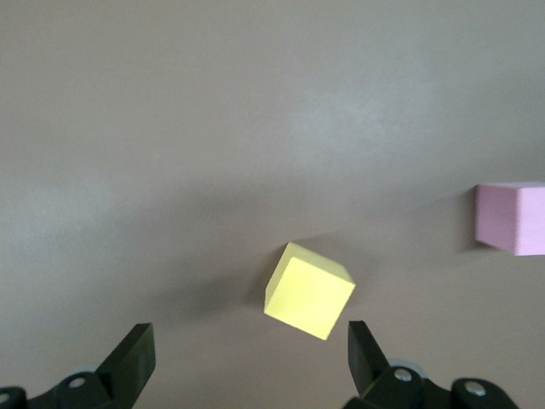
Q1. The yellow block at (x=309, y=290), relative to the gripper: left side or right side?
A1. right

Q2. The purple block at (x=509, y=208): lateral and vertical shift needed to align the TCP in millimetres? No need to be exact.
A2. right: 226, then up: 42

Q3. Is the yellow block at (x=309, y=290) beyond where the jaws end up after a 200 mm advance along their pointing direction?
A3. no

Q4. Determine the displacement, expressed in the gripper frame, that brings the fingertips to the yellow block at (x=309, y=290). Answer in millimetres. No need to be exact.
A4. right: 44, then down: 31, then forward: 129

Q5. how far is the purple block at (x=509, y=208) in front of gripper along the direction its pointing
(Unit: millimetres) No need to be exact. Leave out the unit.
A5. 136

